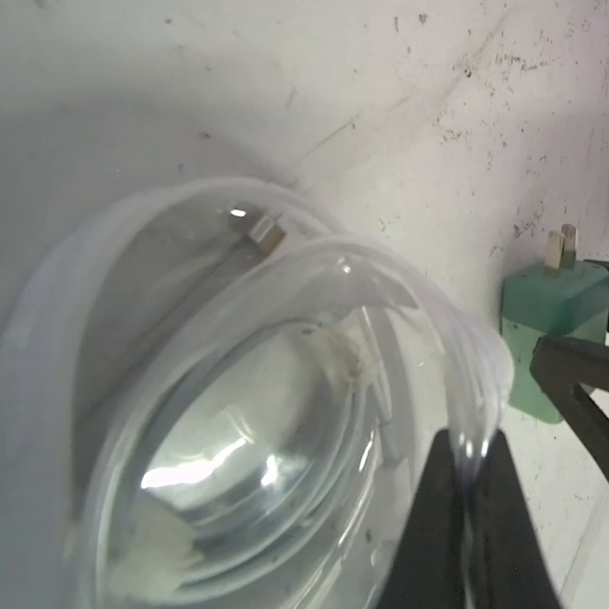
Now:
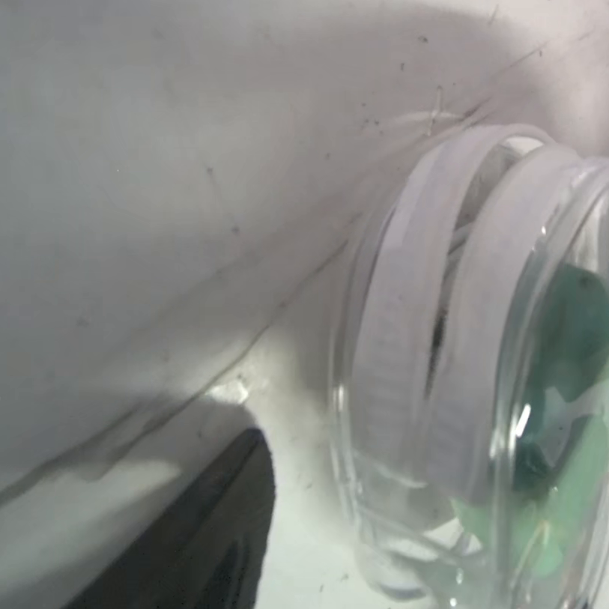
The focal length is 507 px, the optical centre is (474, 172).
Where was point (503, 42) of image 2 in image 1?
[306, 122]
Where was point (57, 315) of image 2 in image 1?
out of view
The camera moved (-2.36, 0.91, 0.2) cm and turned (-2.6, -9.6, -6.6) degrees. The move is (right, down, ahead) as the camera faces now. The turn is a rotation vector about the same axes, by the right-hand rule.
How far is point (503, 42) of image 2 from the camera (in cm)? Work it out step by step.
Match in image 1: (306, 122)
Lens distortion: small, but non-square pixels can throw off triangulation
Depth ~ 11.8 cm
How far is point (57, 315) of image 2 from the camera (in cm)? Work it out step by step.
Match in image 1: out of view, so can't triangulate
Depth ~ 7.2 cm
